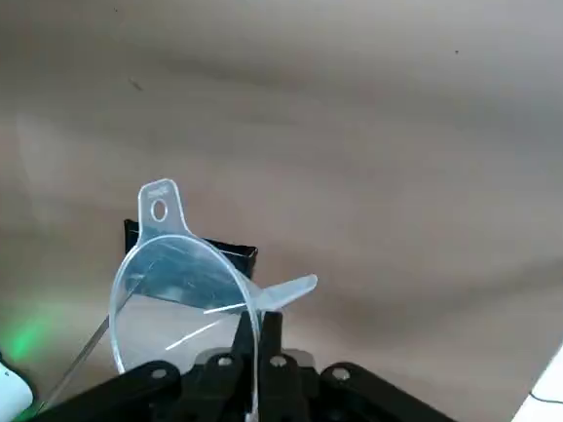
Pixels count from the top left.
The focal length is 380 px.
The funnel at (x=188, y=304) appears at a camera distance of 20.1 centimeters.
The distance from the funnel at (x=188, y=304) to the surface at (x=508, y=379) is 65.6 centimeters.
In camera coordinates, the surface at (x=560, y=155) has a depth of 46.4 centimeters.
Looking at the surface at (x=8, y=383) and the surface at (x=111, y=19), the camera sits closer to the surface at (x=111, y=19).
